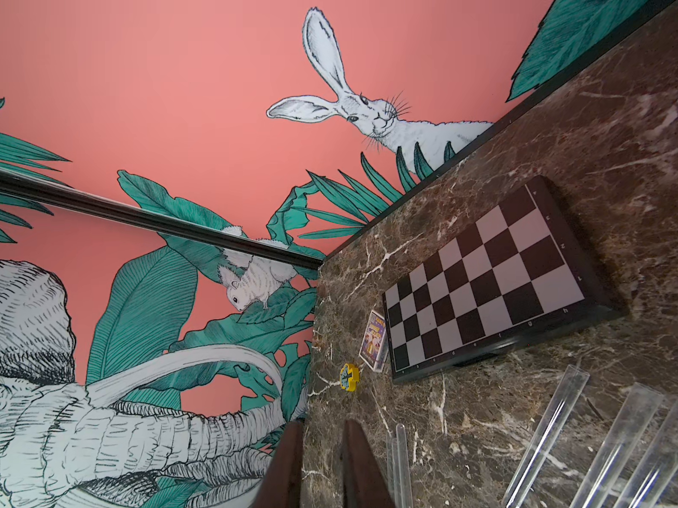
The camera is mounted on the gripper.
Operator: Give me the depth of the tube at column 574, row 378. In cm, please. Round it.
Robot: 25 cm
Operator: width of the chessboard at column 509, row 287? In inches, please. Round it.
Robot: 6 in
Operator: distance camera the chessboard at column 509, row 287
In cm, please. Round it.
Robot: 30 cm
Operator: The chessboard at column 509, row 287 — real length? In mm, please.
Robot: 271 mm
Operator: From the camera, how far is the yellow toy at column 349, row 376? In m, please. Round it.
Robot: 0.58 m
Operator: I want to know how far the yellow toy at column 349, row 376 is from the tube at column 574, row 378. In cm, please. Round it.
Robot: 39 cm
